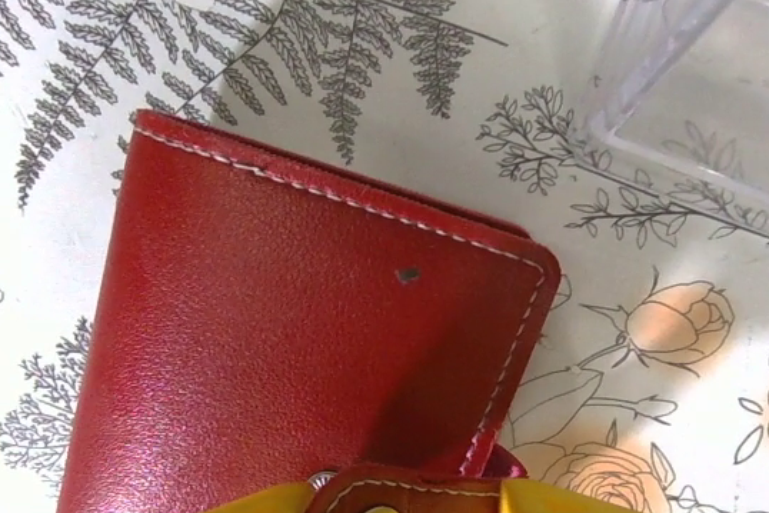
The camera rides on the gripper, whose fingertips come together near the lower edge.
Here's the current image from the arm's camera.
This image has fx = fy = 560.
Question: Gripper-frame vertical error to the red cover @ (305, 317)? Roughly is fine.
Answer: Up 3 centimetres

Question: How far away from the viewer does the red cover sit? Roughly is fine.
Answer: ~9 centimetres

